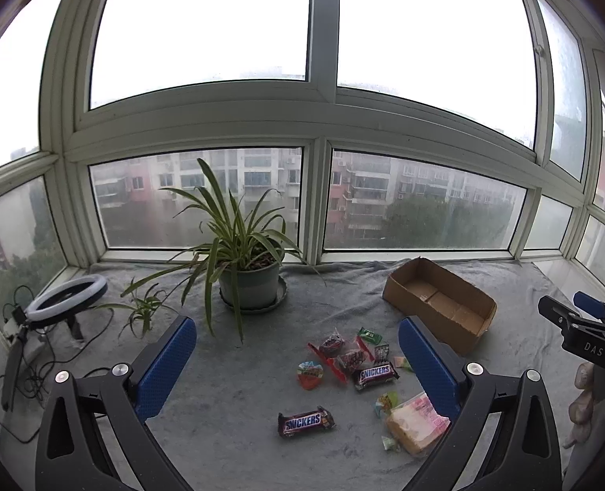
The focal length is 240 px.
**Question:** Tell me how far into the scene the point at 232,277 sits, measured from the camera.
**Answer:** 373 millimeters

**Question:** Tell me how far into the scene the point at 336,327 sits, measured from the camera.
**Answer:** 461 millimeters

**Question:** Tell me how far into the scene the point at 467,234 sits, measured from the camera.
**Answer:** 705 millimeters

**Question:** Tell me how far into the scene the point at 442,71 sits, measured from the camera.
**Answer:** 456 millimeters

**Question:** Tell me how far into the scene the point at 235,283 sits, measured from the camera.
**Answer:** 372 millimeters

